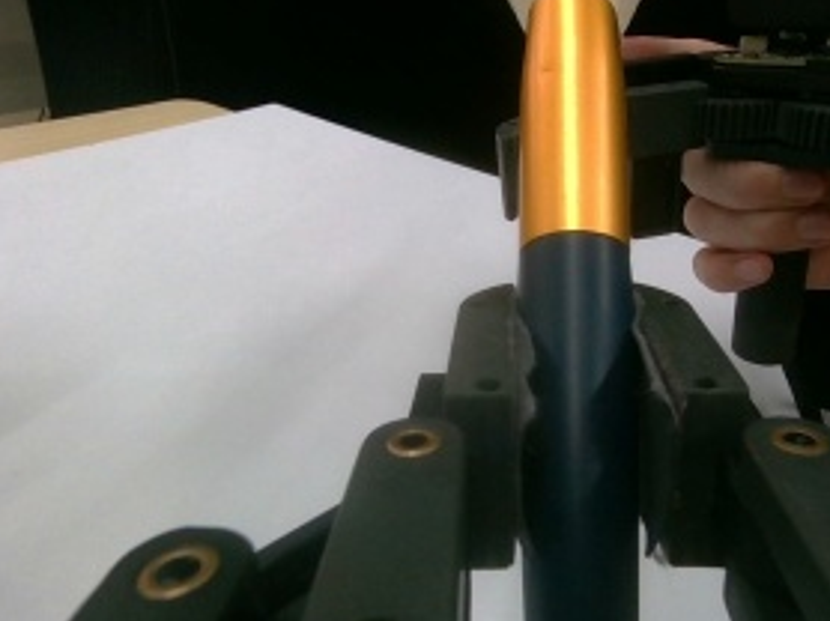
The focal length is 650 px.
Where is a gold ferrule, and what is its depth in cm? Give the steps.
Pixel: (574, 156)
Edges: (520, 113), (625, 113)
Span in pixels = 625 - 520 = 105 px
Real span ≈ 1.5 cm
Depth = focal length * real span / span in pixels = 650 * 1.5 / 105 = 9.3 cm
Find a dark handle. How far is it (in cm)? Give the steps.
Pixel: (768, 306)
Edges: (736, 301), (801, 310)
Span in pixels = sqrt((801 - 736)^2 + (310 - 301)^2) = 66 px
Real span ≈ 2.4 cm
Depth = focal length * real span / span in pixels = 650 * 2.4 / 66 = 23.6 cm
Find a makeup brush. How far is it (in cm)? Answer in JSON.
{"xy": [580, 529], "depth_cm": 7.5}
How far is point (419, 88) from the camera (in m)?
1.107
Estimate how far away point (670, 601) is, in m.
0.227
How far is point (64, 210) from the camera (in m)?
0.368
